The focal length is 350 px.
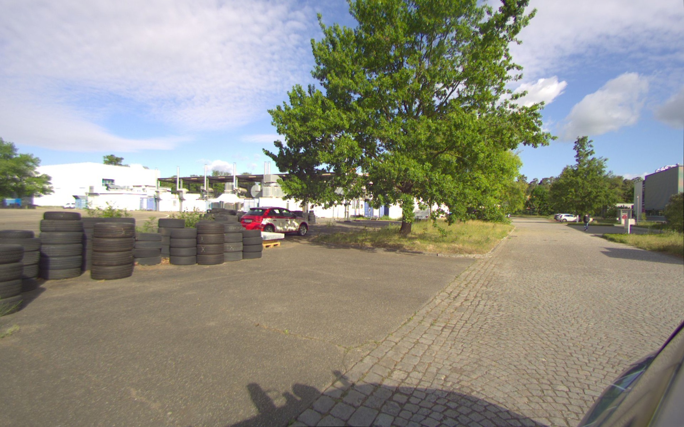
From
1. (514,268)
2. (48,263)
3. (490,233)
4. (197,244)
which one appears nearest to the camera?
(48,263)

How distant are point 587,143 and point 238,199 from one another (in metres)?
59.1

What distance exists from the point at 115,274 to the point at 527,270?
9.39 meters

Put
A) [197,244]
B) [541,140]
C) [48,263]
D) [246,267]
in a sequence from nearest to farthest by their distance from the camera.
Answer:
[48,263] → [246,267] → [197,244] → [541,140]

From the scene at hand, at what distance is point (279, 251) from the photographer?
11651 mm

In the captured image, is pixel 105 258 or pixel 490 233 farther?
pixel 490 233

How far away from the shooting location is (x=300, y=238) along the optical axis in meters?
16.8

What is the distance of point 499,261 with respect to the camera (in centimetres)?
1134

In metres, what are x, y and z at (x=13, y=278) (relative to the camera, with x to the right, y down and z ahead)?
(-4.05, 0.83, 4.41)

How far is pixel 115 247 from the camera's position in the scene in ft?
21.8

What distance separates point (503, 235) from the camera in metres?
20.8

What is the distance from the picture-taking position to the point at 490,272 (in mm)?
9113

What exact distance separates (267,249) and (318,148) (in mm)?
4124

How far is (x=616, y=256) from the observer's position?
484 inches

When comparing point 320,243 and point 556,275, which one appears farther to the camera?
point 320,243

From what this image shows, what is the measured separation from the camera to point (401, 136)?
11998mm

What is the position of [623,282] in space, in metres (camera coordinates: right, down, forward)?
(6.25, 1.53, 7.71)

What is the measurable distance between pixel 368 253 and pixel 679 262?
9616 mm

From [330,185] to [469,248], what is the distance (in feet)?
18.8

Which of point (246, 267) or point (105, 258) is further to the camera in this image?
point (246, 267)

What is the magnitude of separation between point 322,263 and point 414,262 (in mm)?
2689

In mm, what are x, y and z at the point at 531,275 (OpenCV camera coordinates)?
(4639, 1527, 8468)

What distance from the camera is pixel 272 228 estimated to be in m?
16.6
